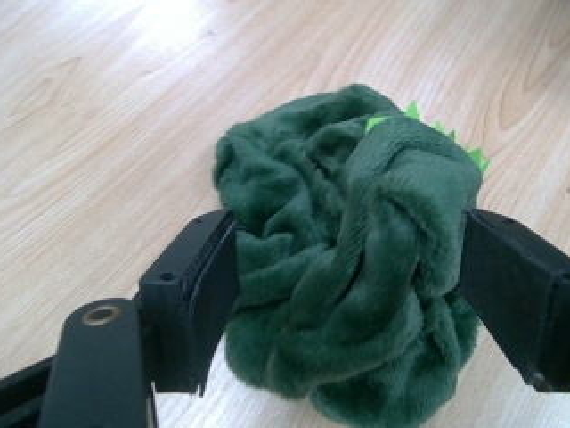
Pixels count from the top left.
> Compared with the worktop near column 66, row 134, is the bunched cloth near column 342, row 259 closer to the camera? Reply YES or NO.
YES
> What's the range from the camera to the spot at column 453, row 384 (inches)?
6.2 inches, roughly.
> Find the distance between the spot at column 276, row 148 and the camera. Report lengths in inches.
The camera is 7.9 inches from the spot at column 276, row 148.
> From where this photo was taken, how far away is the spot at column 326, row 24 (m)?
Estimated at 0.286 meters.
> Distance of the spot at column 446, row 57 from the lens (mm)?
Estimated at 267 millimeters.
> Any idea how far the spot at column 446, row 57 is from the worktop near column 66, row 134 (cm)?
~26.3 centimeters
